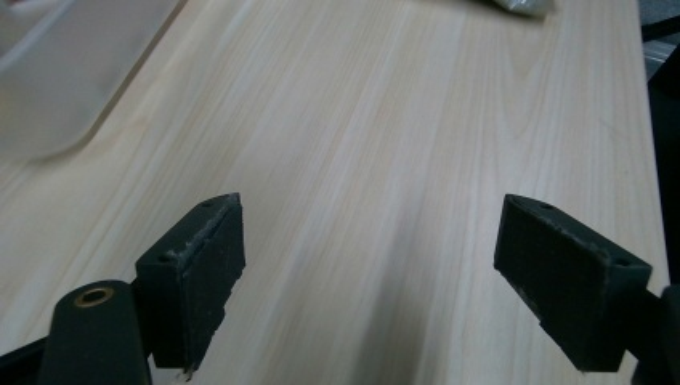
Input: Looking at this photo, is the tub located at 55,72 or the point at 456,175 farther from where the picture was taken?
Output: point at 456,175
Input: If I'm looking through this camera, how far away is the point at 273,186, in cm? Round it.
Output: 15
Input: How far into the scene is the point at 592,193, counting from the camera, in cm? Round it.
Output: 16
